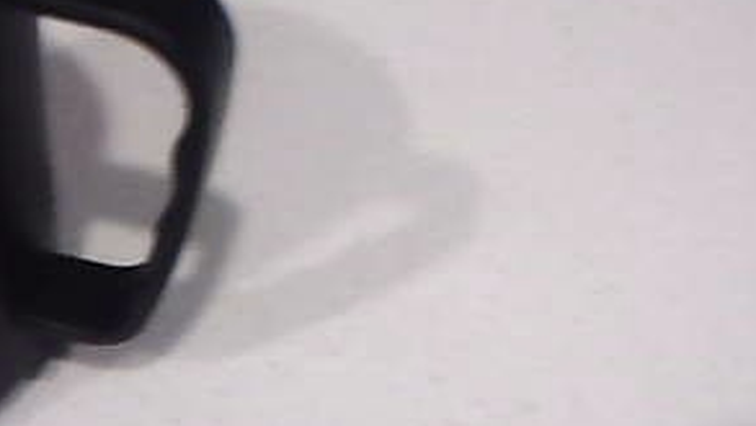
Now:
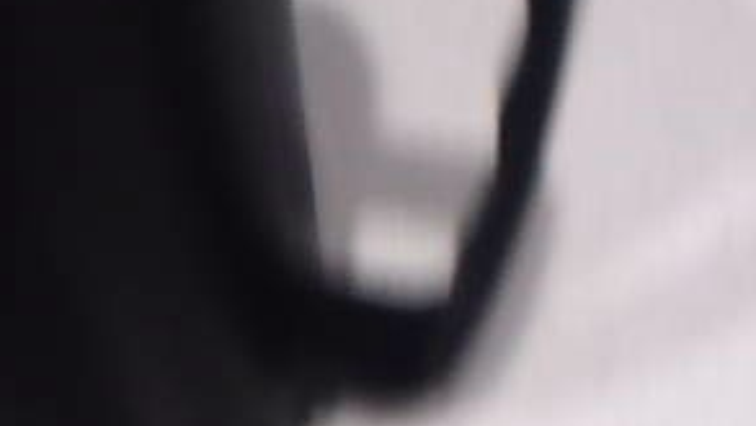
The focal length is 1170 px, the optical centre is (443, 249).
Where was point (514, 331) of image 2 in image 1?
[199, 302]
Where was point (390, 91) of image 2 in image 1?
[117, 124]
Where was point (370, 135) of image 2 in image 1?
[99, 157]
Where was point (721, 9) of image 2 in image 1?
[371, 77]
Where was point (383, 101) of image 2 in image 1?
[110, 132]
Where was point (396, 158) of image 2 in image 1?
[118, 175]
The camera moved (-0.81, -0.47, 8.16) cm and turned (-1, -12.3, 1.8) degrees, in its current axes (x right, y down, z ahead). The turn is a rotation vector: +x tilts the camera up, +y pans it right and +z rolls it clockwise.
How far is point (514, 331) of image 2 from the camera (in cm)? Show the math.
Same point in image 1: (199, 302)
Lens distortion: small
With the camera's turn undone = (199, 302) rotated by (1, 12.3, -1.8) degrees = (455, 284)
Shift in x = 455 - 514 = -59 px
Pixels from centre = 455 - 443 = 12 px
Depth = (focal length × move right - pixels from centre × move ahead) / shift = (1170 × (-0.81) - 12 × 8.16) / (-59) = (-947.7 - 97.92) / (-59) = -1045.62 / (-59) = 17.7 cm
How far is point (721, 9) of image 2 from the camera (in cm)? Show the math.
Same point in image 1: (371, 77)
Lens distortion: small
With the camera's turn undone = (371, 77) rotated by (1, 12.3, -1.8) degrees = (618, 53)
Shift in x = 618 - 721 = -103 px
Pixels from centre = 618 - 443 = 175 px
Depth = (focal length × move right - pixels from centre × move ahead) / shift = (1170 × (-0.81) - 175 × 8.16) / (-103) = (-947.7 - 1428) / (-103) = -2375.7 / (-103) = 23.1 cm
